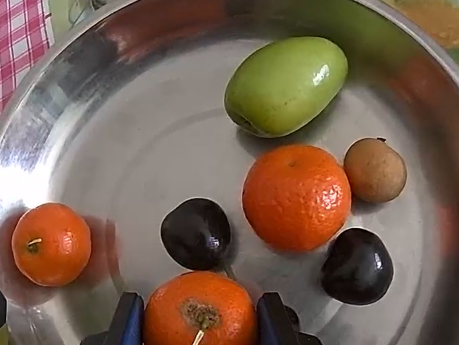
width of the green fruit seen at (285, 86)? 1.4 inches
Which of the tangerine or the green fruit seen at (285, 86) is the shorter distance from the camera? the tangerine
